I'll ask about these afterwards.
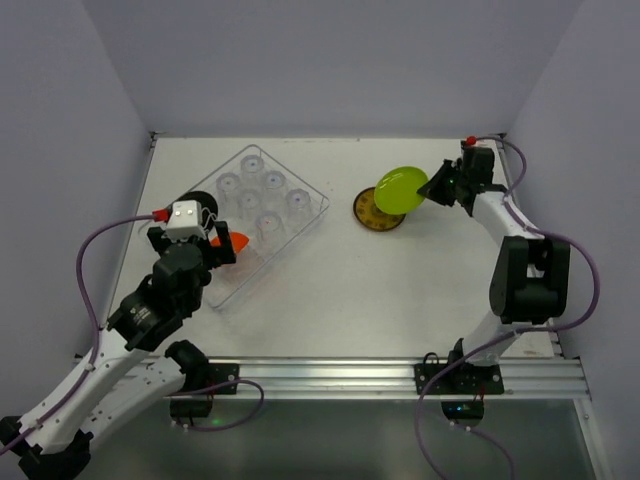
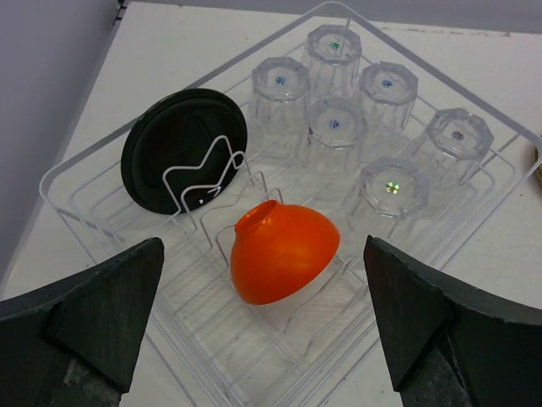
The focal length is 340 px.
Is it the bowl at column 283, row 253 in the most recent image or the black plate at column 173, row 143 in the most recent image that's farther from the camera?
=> black plate
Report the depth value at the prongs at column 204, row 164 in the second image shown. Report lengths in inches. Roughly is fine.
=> 15
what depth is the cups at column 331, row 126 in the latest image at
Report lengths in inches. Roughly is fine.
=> 14
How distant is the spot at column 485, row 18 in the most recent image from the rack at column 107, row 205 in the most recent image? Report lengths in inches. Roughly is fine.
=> 26
